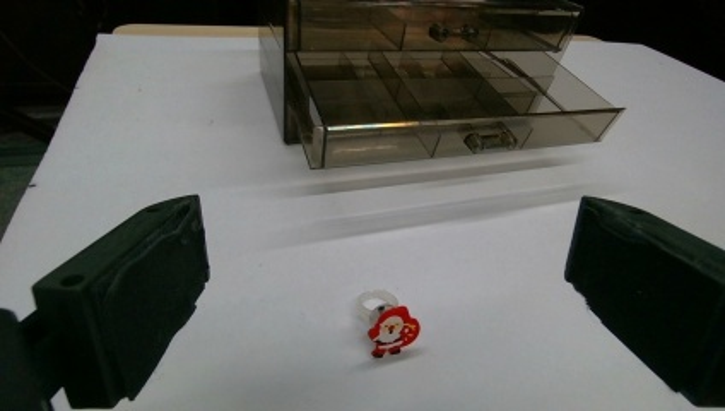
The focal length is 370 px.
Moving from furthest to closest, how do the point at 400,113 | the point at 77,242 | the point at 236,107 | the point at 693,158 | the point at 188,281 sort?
1. the point at 693,158
2. the point at 236,107
3. the point at 400,113
4. the point at 77,242
5. the point at 188,281

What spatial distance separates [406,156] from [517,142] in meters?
0.079

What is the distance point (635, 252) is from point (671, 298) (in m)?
0.010

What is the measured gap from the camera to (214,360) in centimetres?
16.0

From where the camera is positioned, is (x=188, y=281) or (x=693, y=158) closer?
(x=188, y=281)

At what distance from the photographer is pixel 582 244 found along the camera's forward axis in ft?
0.289

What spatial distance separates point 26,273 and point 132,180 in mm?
75

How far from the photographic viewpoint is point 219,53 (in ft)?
1.257

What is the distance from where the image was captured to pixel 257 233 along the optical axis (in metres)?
0.215

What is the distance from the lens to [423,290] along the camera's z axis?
202 mm

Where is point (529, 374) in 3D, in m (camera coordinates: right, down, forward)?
(0.079, 0.080, 0.175)

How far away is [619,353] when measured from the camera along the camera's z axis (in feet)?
0.624

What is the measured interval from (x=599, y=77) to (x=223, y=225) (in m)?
0.503

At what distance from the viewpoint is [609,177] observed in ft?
1.025

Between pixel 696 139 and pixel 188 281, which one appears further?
pixel 696 139

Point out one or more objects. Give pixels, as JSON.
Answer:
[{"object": "Santa ring", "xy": [389, 326]}]

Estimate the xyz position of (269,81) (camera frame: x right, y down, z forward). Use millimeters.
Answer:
(-80, -107, 319)

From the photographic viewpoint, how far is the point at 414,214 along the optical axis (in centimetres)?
24.5
